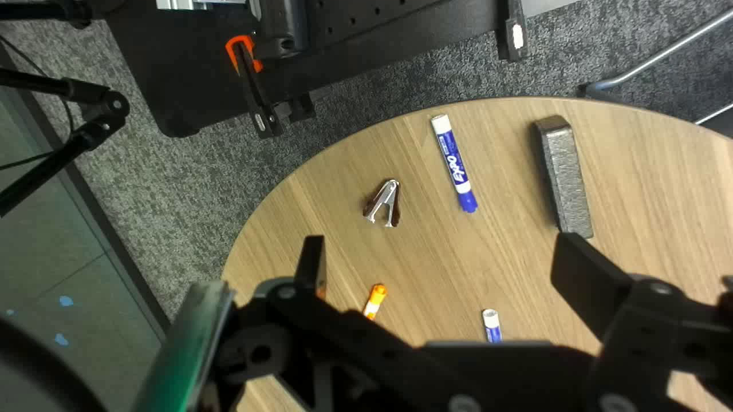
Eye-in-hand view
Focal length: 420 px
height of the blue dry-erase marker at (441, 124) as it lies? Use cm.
Its top is 1.5 cm up.
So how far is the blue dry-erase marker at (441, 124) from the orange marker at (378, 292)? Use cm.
Straight line: 25.2 cm.
